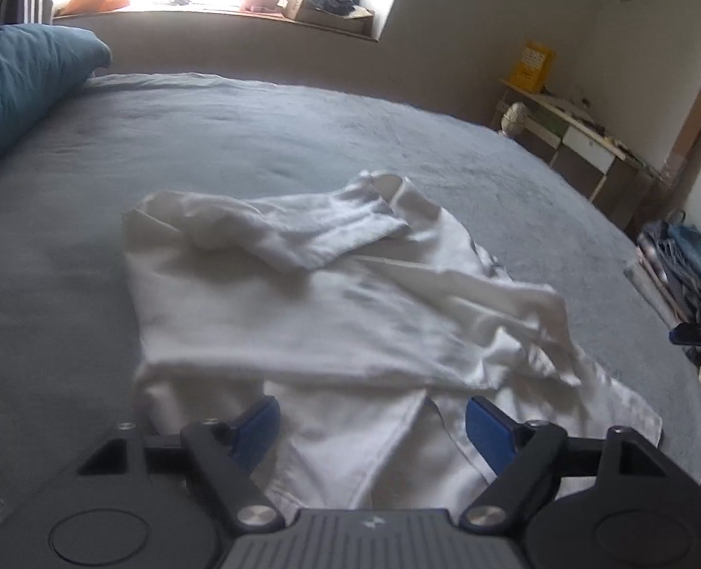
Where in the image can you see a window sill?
(213, 13)

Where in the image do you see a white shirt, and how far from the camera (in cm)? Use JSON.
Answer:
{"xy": [328, 300], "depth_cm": 33.3}

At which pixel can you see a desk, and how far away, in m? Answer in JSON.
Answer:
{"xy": [578, 133], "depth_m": 1.418}

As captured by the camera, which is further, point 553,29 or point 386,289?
point 553,29

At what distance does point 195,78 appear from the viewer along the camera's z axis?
78.9 cm

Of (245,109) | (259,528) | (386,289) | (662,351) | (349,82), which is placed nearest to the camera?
(259,528)

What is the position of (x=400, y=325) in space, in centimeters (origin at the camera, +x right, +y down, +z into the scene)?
(4.3, 3.6, 33.6)

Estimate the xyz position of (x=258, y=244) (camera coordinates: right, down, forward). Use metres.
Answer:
(-0.081, -0.035, 0.337)

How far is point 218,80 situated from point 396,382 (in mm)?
842

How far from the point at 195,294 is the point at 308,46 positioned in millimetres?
1499

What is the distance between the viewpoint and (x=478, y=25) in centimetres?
150.1

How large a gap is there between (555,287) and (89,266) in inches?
22.33

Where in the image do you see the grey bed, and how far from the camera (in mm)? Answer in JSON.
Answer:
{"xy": [265, 138], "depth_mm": 598}

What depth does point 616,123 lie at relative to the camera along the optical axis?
157.3cm

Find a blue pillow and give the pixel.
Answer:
(5,102)

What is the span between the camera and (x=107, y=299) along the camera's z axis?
28.0 cm

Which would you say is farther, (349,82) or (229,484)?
(349,82)

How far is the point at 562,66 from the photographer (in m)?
1.724

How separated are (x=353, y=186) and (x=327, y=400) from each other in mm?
285

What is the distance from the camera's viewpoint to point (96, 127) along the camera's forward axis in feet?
1.670

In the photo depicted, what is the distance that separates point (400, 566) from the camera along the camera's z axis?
4.6 centimetres

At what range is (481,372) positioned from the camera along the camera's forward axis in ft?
1.084
